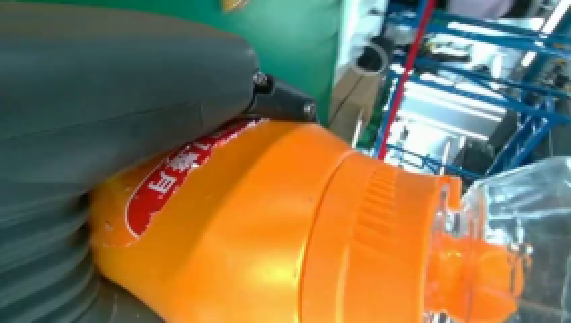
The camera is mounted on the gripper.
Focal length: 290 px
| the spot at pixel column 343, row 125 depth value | 0.91 metres |
